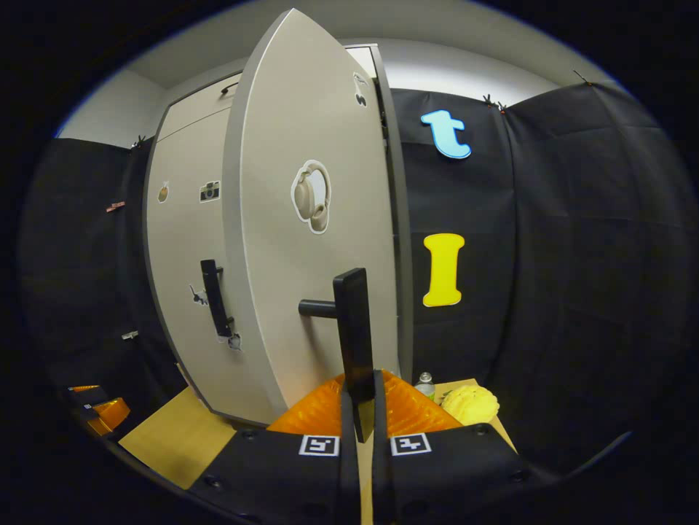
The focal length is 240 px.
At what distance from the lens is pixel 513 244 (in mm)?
786

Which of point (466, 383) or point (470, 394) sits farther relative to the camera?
point (466, 383)

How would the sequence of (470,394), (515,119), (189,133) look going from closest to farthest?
(189,133) < (470,394) < (515,119)

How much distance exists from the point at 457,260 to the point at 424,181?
0.350 meters

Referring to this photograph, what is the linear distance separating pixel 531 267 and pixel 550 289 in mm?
130

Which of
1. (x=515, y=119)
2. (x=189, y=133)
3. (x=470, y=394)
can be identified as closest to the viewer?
(x=189, y=133)

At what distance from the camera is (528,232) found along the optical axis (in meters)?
0.716

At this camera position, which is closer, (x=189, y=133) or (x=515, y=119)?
(x=189, y=133)

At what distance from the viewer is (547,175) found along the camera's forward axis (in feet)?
1.935

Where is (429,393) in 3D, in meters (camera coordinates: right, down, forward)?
(0.217, 0.407, 0.517)

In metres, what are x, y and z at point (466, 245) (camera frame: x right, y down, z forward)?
(0.435, -0.075, 0.788)

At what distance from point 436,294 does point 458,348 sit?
31.9 centimetres

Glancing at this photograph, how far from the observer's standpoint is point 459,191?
0.763 m

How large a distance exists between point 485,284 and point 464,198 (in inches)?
15.29

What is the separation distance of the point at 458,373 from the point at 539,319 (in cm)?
46.6

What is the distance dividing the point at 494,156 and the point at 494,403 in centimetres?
103.2

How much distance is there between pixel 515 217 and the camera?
0.775m

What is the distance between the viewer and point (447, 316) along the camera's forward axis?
0.831m

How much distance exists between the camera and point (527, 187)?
0.700m

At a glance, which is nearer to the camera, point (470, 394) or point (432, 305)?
point (470, 394)

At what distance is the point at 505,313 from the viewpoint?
0.825 metres

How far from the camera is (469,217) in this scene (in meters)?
0.775

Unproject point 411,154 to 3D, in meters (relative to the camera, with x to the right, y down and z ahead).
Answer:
(0.218, -0.448, 0.742)
